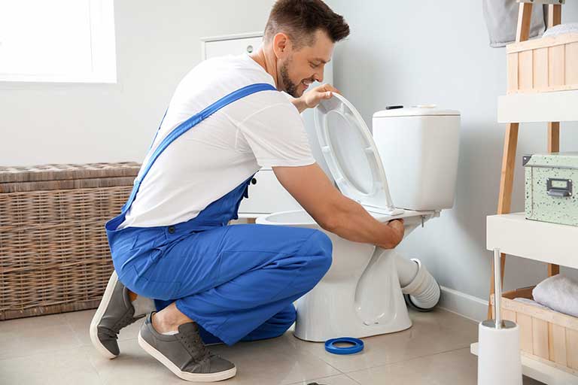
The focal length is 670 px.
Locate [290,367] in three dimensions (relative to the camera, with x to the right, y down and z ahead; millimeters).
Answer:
(6, 518, 1980)

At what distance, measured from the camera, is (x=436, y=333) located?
7.47 feet

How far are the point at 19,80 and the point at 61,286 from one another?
1105 mm

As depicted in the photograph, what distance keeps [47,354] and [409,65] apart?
1735 millimetres

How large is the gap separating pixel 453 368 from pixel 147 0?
232cm

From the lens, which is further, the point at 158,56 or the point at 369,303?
the point at 158,56

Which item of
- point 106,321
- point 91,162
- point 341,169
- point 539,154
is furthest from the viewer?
point 91,162

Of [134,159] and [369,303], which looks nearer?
[369,303]

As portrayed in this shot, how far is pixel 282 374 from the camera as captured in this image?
6.32ft

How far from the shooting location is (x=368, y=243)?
208 centimetres

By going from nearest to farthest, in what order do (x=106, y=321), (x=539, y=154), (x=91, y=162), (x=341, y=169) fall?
(x=539, y=154), (x=106, y=321), (x=341, y=169), (x=91, y=162)

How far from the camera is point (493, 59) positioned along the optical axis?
90.0 inches

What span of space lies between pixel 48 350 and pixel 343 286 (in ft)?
3.25

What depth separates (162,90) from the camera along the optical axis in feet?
11.0

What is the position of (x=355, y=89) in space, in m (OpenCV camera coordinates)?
(0.31, -0.48, 3.14)

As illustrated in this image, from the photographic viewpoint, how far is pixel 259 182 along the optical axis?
3.13 m

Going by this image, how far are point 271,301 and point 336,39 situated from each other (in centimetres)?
79

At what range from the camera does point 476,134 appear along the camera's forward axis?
93.7 inches

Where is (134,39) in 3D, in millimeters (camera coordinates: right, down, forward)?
(-759, -752, 3285)

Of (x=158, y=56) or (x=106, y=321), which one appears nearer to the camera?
(x=106, y=321)

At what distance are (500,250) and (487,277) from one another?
675mm

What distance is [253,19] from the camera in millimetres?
3557

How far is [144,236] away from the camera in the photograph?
1.88 meters
